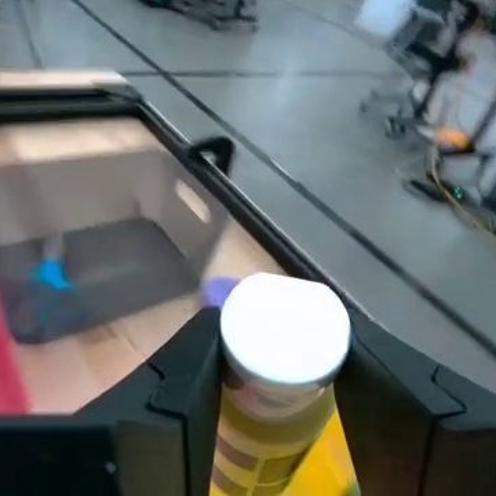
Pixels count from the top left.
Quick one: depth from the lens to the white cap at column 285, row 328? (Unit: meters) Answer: 0.091 m.
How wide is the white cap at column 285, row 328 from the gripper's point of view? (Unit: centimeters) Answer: 2.6 cm.
